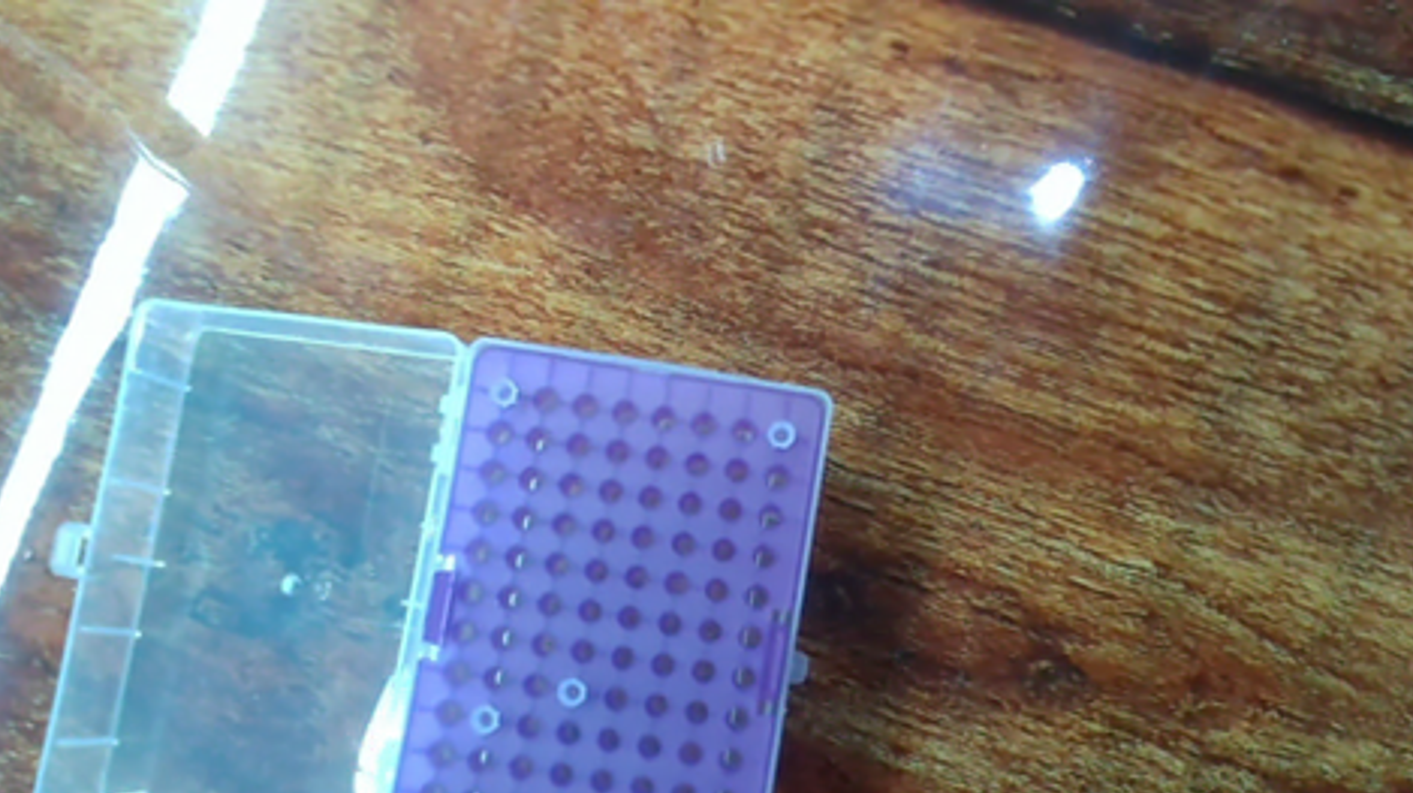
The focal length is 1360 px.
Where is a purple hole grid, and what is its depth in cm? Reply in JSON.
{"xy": [637, 477], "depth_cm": 29.9}
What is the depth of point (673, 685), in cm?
29.4
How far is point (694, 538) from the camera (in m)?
0.30
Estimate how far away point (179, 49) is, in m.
0.36
